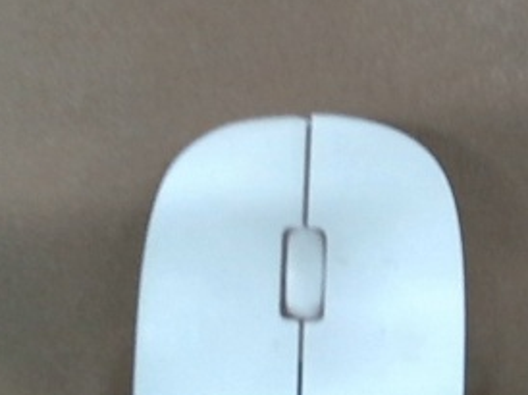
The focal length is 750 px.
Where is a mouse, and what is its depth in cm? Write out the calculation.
Position in the image: (301, 361)
Opposite edges: (133, 376), (463, 376)
Size in the image = 463 - 133 = 330 px
Actual size ≈ 5.5 cm
Distance = focal length × actual size / size in the image = 750 × 5.5 / 330 = 12.5 cm
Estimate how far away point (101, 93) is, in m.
0.143
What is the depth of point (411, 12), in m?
0.143
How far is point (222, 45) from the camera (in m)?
0.143
